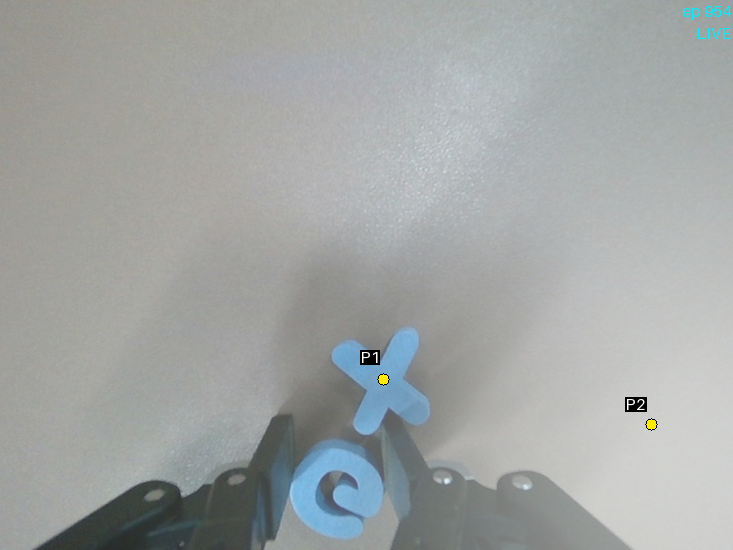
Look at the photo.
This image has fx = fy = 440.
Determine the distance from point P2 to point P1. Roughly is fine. 9 centimeters
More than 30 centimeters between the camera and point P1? no
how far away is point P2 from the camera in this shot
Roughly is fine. 15 centimeters
